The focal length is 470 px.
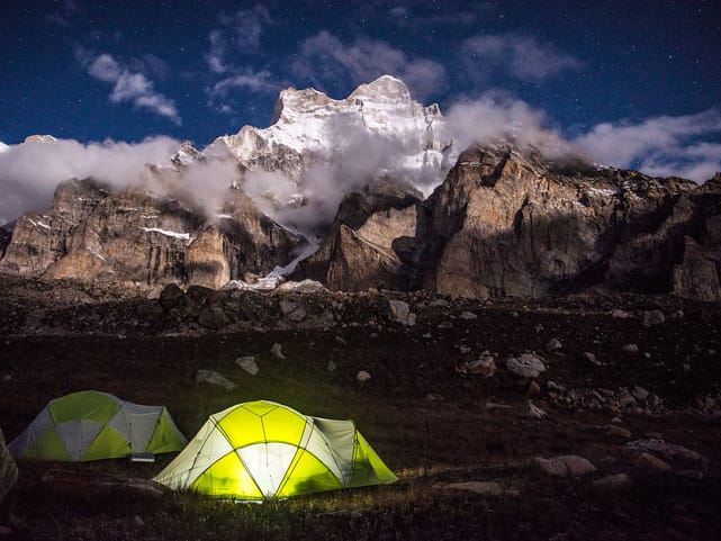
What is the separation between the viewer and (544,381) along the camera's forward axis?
92.3 ft

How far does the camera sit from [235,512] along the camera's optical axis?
33.6 feet

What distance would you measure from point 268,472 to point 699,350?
97.2 ft

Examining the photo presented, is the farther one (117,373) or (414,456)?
(117,373)

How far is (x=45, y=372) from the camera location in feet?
91.9

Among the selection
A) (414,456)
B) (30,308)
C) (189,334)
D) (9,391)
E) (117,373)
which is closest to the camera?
(414,456)

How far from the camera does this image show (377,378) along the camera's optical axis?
29272 millimetres

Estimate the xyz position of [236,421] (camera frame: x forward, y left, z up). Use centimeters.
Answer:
(1357, 357, -435)

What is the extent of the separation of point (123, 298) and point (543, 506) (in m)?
56.6

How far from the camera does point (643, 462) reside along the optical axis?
40.6ft

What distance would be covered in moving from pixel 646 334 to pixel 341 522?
30.6 metres

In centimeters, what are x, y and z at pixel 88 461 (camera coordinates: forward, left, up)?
(1624, 945, -665)

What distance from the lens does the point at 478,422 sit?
22.1 m

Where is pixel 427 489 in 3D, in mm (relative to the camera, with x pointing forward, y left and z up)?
(11289, -1597, -5220)

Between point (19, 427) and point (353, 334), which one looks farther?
point (353, 334)

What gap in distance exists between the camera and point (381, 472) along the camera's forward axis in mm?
13815

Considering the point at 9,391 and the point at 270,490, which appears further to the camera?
the point at 9,391

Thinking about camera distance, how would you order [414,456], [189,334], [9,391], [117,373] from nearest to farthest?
[414,456] → [9,391] → [117,373] → [189,334]

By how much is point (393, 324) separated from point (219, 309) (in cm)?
1365

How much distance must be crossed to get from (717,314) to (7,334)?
182 ft

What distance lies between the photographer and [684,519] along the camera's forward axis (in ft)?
28.8

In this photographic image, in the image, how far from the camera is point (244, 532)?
28.7ft

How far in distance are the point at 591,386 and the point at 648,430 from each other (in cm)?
679
